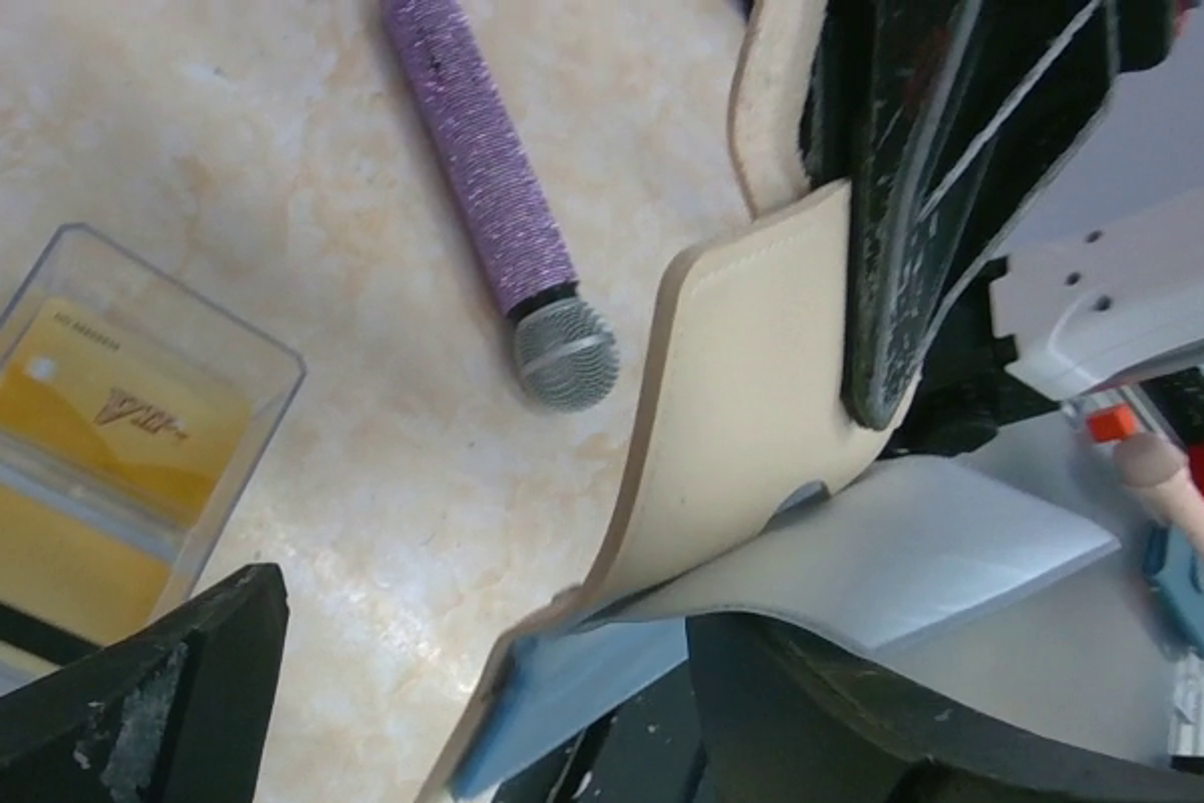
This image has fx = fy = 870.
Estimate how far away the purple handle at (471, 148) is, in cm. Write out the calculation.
Physical span ≈ 3.8 cm
Edge pixels: (443, 160), (513, 131)
Apparent span = sqrt((513 - 443)^2 + (160 - 131)^2) = 76 px
Distance from the camera = focal length * physical span / apparent span = 870 * 3.8 / 76 = 43.5 cm
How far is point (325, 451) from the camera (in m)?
0.386
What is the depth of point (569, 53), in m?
0.532
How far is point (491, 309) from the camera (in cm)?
45.4
